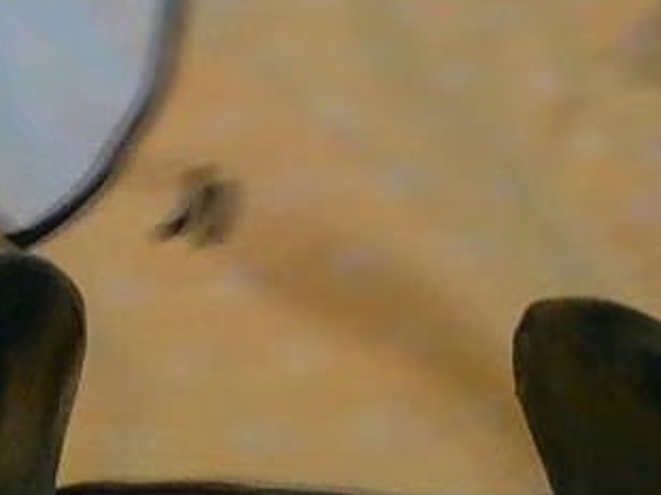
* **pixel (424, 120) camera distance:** 10.3 in.
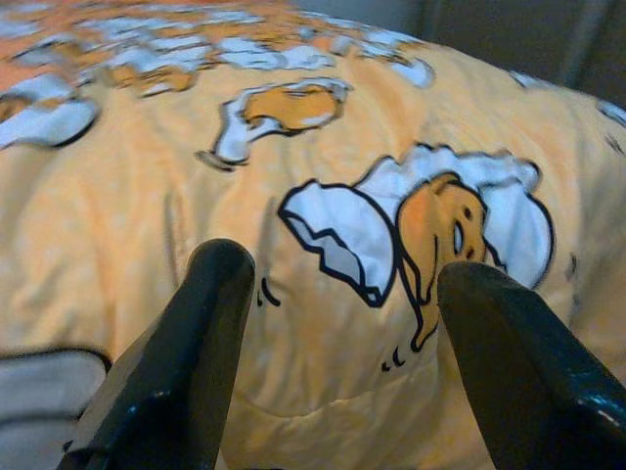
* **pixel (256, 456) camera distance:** 13.5 in.
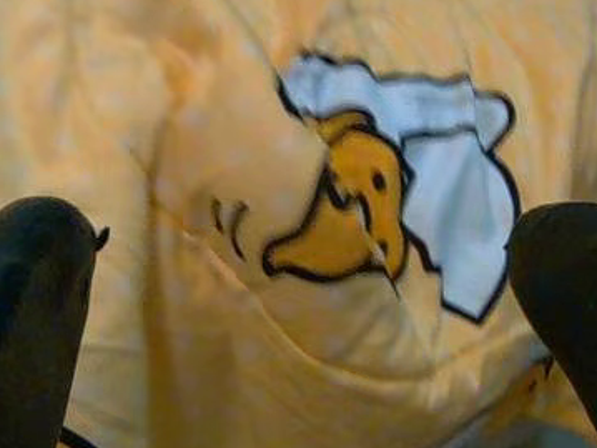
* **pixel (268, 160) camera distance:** 12.0 in.
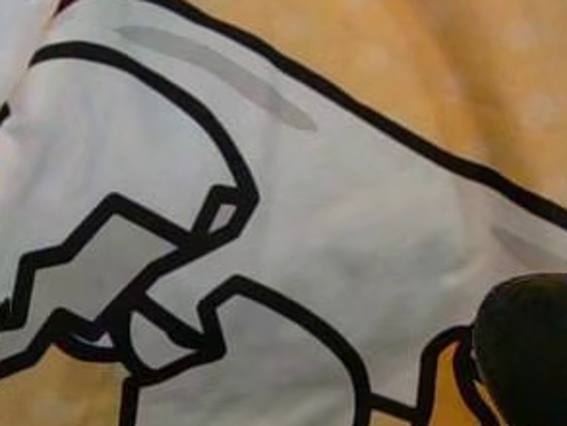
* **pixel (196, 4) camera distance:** 10.8 in.
